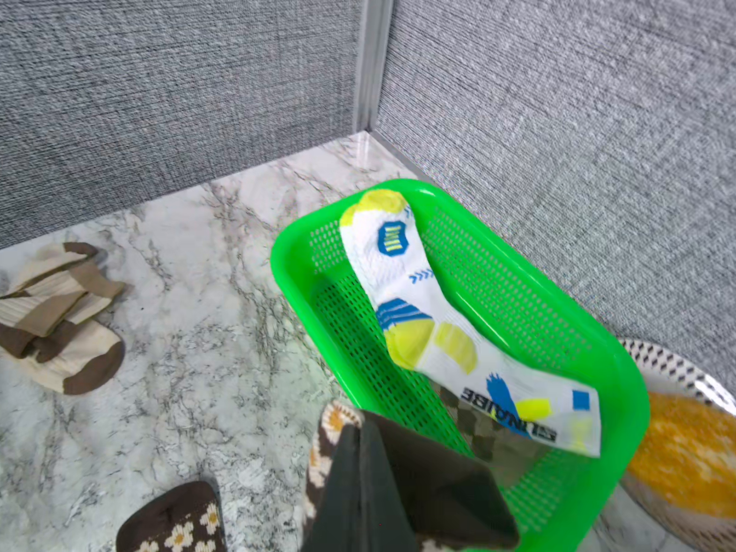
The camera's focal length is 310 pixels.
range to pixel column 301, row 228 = 15 in
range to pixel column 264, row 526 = 12 in
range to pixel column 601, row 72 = 15 in
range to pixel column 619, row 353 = 13 in
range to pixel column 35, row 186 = 18 in
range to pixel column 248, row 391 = 14 in
